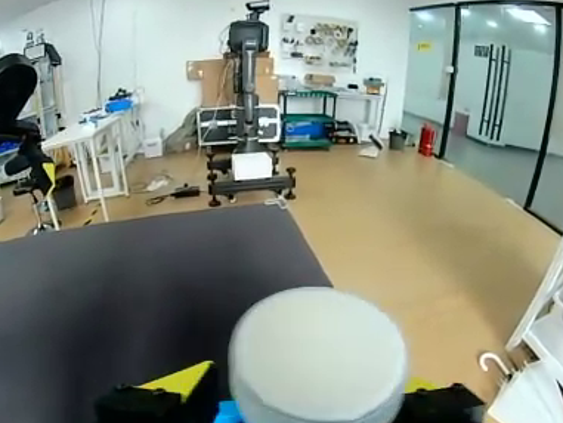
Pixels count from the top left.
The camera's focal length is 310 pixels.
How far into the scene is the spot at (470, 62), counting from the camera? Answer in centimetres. 300.9 centimetres
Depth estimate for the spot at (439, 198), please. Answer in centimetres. 260.6 centimetres
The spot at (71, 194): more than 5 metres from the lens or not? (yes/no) No
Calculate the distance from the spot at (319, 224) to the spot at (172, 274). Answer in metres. 1.792 metres
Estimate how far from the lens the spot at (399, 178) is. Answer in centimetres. 300.5 centimetres
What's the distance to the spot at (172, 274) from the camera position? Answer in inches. 16.0 inches
